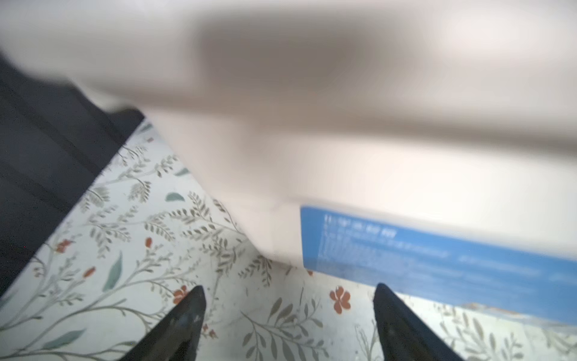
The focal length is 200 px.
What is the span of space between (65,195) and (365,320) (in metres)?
0.357

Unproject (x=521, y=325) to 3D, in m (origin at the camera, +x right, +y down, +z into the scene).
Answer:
(0.162, 0.094, 0.140)

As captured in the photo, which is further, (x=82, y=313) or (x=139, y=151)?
(x=139, y=151)

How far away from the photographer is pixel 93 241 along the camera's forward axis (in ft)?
0.651

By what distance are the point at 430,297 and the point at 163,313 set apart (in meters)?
0.200

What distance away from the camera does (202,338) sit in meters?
0.148

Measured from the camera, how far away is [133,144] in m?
0.278

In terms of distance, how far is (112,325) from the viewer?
156 mm

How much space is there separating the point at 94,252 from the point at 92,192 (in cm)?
7.8

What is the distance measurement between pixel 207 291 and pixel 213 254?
2.9 cm

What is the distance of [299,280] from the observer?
16.7 centimetres

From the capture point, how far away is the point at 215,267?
0.581ft

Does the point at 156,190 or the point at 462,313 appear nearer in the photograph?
the point at 462,313

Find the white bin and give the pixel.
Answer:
[343, 156]

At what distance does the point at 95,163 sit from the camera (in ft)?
0.937

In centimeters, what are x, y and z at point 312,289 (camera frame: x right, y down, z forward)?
(1.9, 8.2, 16.3)

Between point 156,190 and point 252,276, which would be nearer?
point 252,276

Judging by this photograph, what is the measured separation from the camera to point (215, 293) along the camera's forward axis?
0.165 meters
